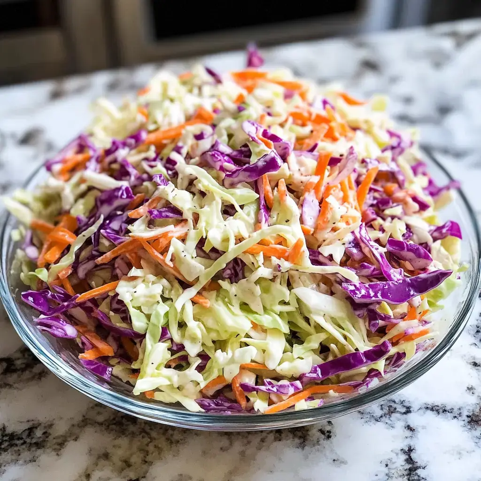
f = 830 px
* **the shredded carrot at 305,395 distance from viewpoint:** 15.0 in
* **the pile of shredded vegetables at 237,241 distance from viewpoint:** 16.0 in
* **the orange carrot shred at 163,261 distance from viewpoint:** 15.8 in
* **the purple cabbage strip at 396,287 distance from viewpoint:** 15.8 in
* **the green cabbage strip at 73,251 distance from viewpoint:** 16.8 in
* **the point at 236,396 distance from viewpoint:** 15.3 in
